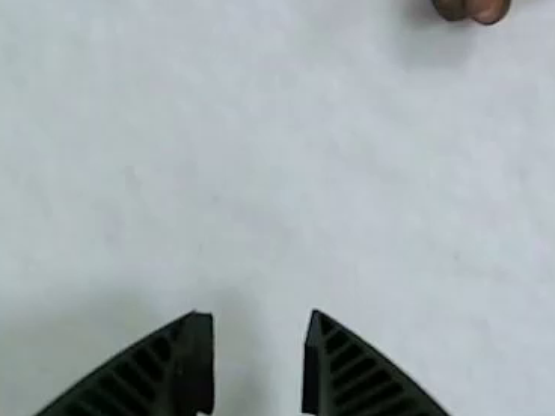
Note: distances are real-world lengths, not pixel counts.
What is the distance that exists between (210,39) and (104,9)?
0.03 m

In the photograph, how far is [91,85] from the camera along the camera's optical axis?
160mm

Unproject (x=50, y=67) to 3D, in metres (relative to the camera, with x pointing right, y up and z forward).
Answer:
(-0.054, 0.033, 0.160)

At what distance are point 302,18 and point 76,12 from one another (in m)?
0.05

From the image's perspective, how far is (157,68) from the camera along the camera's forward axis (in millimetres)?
160

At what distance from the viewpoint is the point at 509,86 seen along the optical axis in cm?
15.9

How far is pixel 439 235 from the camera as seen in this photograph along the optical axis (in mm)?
153

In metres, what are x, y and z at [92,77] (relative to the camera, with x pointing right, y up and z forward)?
(-0.043, 0.031, 0.160)

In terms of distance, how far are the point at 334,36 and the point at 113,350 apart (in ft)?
0.29

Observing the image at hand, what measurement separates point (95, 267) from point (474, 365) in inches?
3.38

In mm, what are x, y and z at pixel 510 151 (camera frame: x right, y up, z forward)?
(52, 13, 156)

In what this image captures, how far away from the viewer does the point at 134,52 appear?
161 mm

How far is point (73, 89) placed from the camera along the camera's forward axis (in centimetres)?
15.9

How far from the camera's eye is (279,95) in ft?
0.52

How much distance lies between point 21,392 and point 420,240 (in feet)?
0.31

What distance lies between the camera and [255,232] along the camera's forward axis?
0.502ft

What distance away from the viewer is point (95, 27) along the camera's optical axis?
16.2 centimetres

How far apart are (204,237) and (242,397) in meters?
0.04
